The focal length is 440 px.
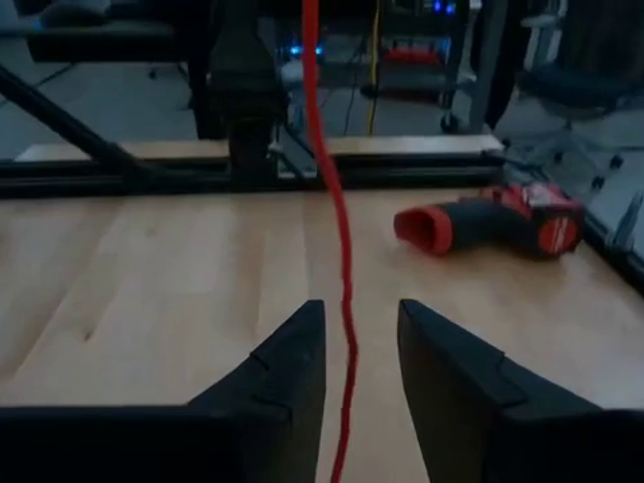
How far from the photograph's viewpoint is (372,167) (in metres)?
0.586

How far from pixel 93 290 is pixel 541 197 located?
429 millimetres

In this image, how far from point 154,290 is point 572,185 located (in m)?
2.527

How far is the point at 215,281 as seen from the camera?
0.401 m

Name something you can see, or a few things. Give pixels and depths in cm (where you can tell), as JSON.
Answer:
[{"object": "red power drill", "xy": [498, 222], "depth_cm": 42.4}, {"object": "red cord", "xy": [345, 247]}]

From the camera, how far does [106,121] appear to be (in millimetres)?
3021

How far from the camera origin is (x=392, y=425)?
11.05 inches

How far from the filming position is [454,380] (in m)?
0.069

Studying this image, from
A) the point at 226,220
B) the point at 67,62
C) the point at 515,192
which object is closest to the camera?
the point at 515,192

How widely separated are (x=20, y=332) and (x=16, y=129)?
10.533 feet

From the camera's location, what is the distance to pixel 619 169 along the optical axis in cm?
254.2

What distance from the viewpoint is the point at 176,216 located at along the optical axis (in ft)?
1.629

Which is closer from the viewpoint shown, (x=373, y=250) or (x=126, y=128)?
(x=373, y=250)

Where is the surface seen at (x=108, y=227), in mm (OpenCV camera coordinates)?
(-236, -15, 476)

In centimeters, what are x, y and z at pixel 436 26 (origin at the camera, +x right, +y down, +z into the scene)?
(76.9, -144.3, 290.9)

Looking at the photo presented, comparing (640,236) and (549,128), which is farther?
(549,128)

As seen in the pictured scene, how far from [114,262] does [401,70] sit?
3062 millimetres

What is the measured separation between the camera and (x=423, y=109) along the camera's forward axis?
10.819ft
